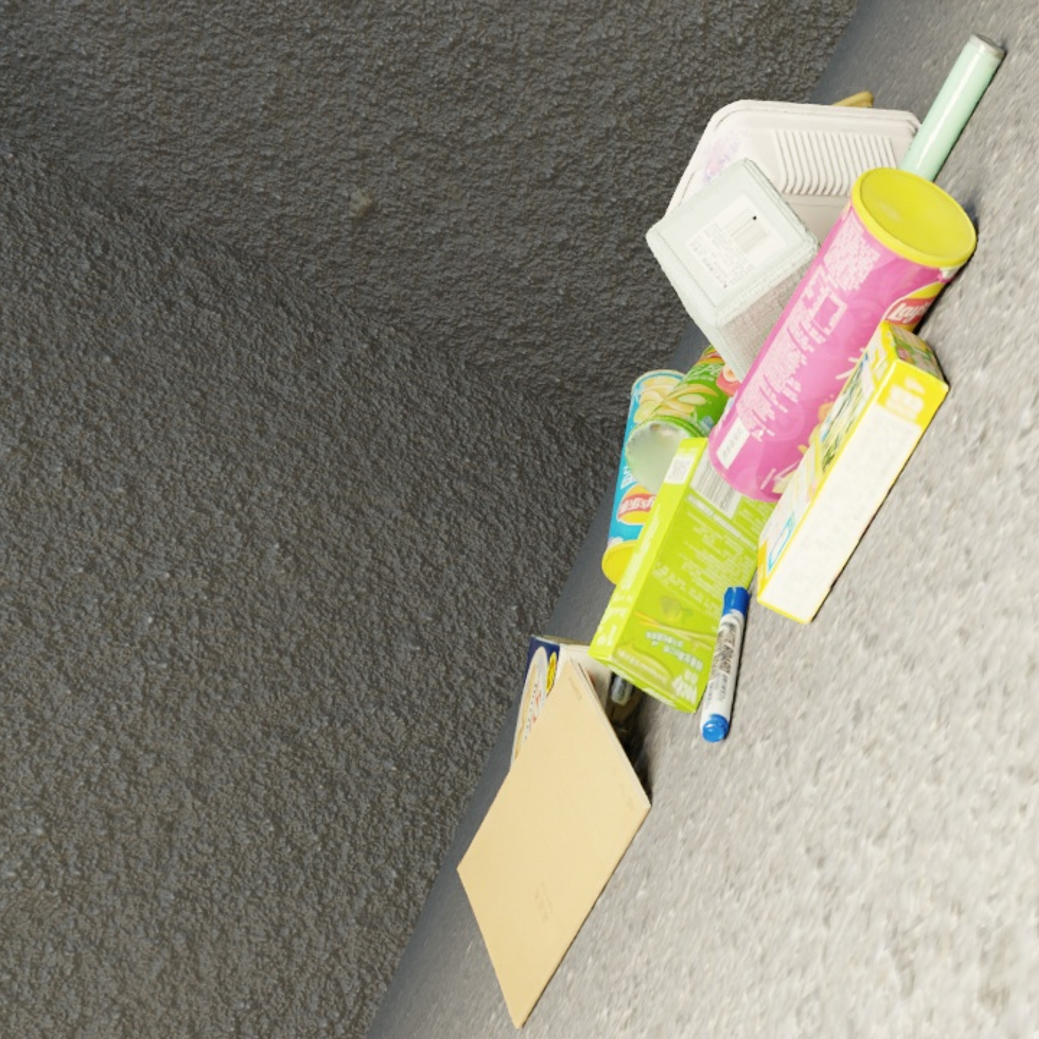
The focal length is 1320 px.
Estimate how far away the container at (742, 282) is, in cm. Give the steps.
Edges: (649, 228), (752, 363)
Real size across the view ≈ 10.4 cm
Apparent size = √((752 - 649)² + (363 - 228)²) = 170 px
Distance = focal length · real size / apparent size = 1320 · 10.4 / 170 = 80.8 cm
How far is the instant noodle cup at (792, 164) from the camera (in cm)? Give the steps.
Edges: (665, 215), (919, 122)
Real size across the view ≈ 19.5 cm
Apparent size = √((919 - 665)² + (215 - 122)²) = 270 px
Distance = focal length · real size / apparent size = 1320 · 19.5 / 270 = 95.3 cm
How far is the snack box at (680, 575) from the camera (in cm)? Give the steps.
Edges: (705, 440), (608, 667)
Real size across the view ≈ 15.8 cm
Apparent size = √((705 - 608)² + (667 - 440)²) = 247 px
Distance = focal length · real size / apparent size = 1320 · 15.8 / 247 = 84.4 cm
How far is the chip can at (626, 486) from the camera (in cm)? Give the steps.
Edges: (660, 369), (610, 581)
Real size across the view ≈ 19.7 cm
Apparent size = √((660 - 610)² + (581 - 369)²) = 218 px
Distance = focal length · real size / apparent size = 1320 · 19.7 / 218 = 119.3 cm
